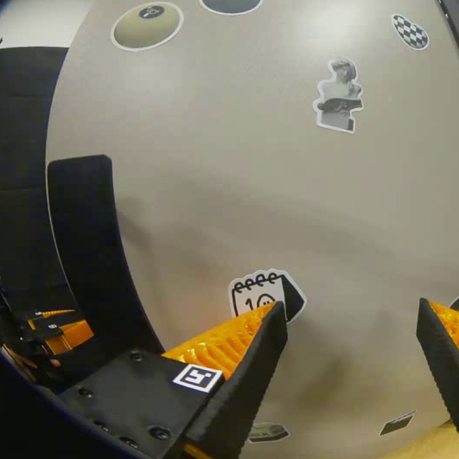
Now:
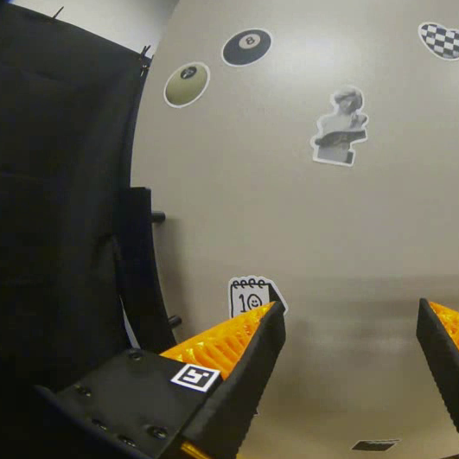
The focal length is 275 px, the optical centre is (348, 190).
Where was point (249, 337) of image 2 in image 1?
on the gripper
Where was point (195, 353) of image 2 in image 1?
on the gripper
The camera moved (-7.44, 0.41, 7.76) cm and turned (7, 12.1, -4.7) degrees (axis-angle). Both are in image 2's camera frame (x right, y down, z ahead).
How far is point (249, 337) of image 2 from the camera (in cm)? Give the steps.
Match in image 1: it moves with the camera, so can't triangulate
Estimated depth ≈ 10.4 cm
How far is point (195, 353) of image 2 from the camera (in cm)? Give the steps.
Match in image 1: it moves with the camera, so can't triangulate
Estimated depth ≈ 8.0 cm
